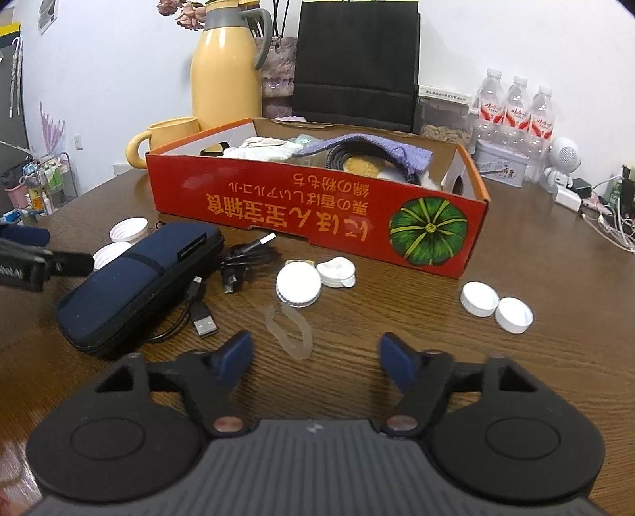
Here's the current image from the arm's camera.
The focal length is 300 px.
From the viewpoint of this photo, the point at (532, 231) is 314 millimeters away.
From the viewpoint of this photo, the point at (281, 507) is 34 millimeters away.
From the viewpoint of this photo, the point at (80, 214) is 316 millimeters away.
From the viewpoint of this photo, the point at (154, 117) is 857 millimeters away.
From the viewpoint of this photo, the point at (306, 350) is 166 millimeters away.
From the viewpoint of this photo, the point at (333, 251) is 247 millimeters away.
